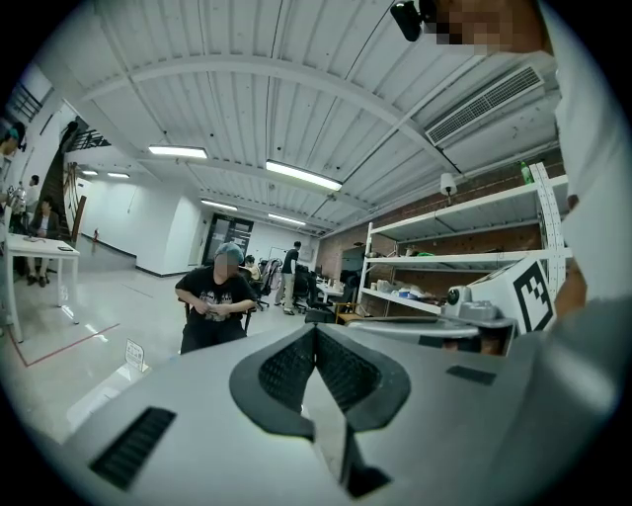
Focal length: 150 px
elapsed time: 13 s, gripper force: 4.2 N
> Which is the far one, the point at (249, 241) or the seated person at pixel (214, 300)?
That's the point at (249, 241).
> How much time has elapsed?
13 s
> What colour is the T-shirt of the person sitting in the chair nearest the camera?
Black
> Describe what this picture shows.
A wide-angle view past a gripper's jaws shows a bright indoor workspace with a person seated on a chair, others further back, and shelving on the right.
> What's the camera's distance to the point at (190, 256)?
I'd say 14.1 feet.
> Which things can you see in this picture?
A black gripper, several people, white shelves, a white table, ceiling lights and an air vent are in view.
